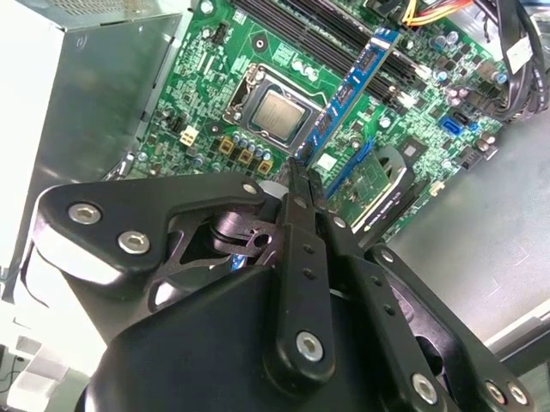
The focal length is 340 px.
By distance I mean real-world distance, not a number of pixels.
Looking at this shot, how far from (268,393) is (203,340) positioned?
0.050 feet

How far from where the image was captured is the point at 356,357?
7.7 cm

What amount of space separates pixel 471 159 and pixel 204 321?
27.7 cm

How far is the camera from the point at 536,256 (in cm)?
20.1

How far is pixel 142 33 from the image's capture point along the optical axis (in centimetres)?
18.8

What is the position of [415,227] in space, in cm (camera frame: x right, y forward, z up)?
(13.0, 31.2, -2.3)

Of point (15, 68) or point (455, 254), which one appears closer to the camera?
point (15, 68)

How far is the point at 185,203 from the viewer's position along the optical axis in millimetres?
93

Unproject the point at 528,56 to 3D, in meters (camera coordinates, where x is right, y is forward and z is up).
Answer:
(0.138, 0.182, 0.080)

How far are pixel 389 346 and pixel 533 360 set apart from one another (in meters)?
0.150

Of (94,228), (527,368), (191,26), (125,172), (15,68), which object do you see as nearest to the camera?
(94,228)

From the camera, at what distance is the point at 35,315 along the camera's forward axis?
0.084 meters

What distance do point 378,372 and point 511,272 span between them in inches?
7.35

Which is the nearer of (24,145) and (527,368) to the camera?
(24,145)

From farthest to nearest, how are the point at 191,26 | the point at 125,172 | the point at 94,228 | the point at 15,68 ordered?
1. the point at 125,172
2. the point at 191,26
3. the point at 15,68
4. the point at 94,228

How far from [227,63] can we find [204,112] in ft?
0.141

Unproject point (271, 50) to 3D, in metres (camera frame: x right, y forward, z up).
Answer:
(-0.002, 0.248, 0.112)

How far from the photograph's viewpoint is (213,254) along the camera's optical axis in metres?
0.113

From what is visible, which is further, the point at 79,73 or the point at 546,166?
the point at 546,166

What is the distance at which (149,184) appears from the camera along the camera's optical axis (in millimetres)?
93

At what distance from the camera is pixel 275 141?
0.914 feet

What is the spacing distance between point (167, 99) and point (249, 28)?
0.277 feet

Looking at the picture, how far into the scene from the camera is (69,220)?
7.0 centimetres
